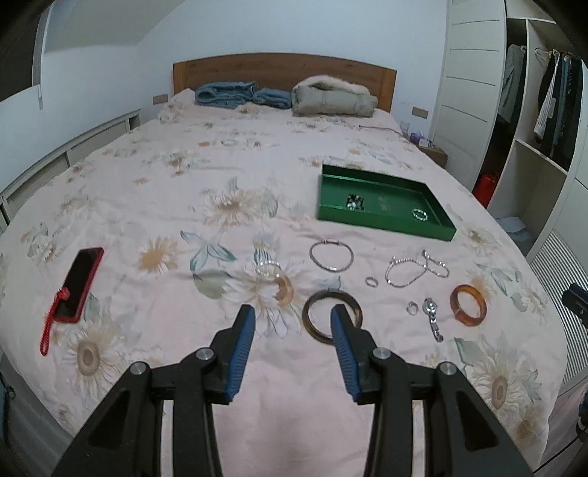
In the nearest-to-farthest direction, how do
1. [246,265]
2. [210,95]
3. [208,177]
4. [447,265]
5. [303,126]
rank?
[246,265] < [447,265] < [208,177] < [303,126] < [210,95]

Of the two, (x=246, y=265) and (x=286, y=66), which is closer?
(x=246, y=265)

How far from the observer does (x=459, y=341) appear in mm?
240

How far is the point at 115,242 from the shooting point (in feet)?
1.108

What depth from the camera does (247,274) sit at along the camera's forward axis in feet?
1.023

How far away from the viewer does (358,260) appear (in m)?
0.354

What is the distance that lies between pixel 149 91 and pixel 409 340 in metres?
2.514

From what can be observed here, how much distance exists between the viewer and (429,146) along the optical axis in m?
1.582

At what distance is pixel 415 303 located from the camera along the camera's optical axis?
29.4 cm

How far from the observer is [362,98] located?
1.252 m

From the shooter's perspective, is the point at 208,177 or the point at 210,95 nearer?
the point at 208,177

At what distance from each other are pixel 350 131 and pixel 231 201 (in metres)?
0.908

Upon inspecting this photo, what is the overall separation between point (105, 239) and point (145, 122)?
2119mm

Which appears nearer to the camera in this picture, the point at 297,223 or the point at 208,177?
the point at 297,223

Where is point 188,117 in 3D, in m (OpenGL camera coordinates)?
(-0.680, 0.797, -1.240)

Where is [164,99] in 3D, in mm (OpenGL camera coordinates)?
(-1199, 1314, -1610)

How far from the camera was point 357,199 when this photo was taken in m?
0.490

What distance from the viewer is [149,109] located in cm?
165.4

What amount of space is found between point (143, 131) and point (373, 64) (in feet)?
5.766

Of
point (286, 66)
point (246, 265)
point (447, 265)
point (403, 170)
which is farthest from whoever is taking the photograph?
point (286, 66)

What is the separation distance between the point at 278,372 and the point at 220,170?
524mm

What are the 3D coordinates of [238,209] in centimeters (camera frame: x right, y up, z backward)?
(-10.7, 5.7, -43.5)

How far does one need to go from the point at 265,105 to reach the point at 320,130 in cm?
60.7
